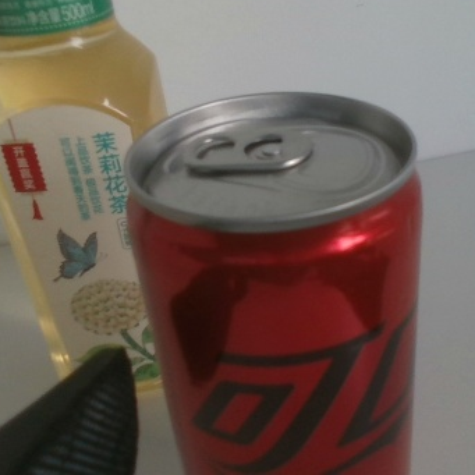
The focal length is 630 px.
1. vertical offset of the bottle at pixel x=64, y=89 from the tool axis in the gripper's own frame?
A: 0.041 m up B: 0.041 m down
A
2. How far in the gripper's pointing direction does the red soda can at pixel x=275, y=205 lie beyond the fingertips?
A: 0.031 m B: 0.056 m
A
3. What left-right shift would put the TCP in line with the red soda can at pixel x=275, y=205? Give it in metres.
0.012 m to the left
